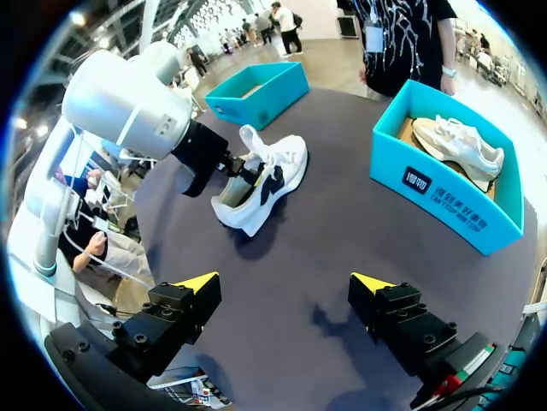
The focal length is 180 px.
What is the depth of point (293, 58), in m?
2.945
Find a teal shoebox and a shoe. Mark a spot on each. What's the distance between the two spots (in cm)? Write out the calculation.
Teal shoebox: pixel (422, 170), depth ~ 24.1 cm
Shoe: pixel (244, 205), depth ~ 35.9 cm
Offset across the image ~ 32.8 cm
Depth offset = 35.9 - 24.1 = 11.8 cm
Distance = sqrt(offset across the image**2 + depth offset**2) = sqrt(32.8**2 + 11.8**2) = 34.9 cm
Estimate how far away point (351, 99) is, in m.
0.533
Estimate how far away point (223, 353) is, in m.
0.303
